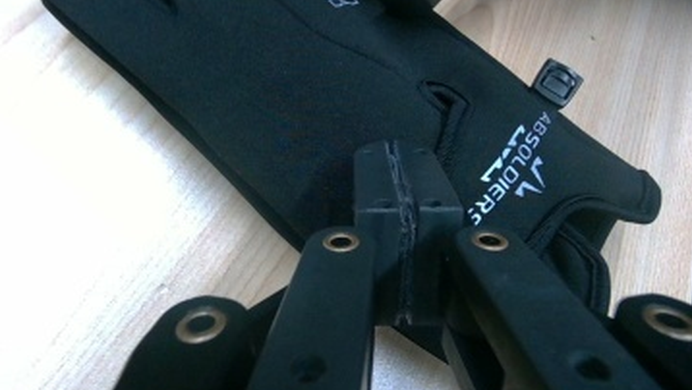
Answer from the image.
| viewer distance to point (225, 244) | 120 millimeters |
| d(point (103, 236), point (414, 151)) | 85 millimeters |
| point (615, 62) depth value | 190 millimeters |
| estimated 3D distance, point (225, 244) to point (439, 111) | 70 millimeters |
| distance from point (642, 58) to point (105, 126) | 230 millimeters |
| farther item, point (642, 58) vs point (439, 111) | Point (642, 58) |
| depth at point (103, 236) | 113 millimeters |
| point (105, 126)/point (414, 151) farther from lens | Point (105, 126) |
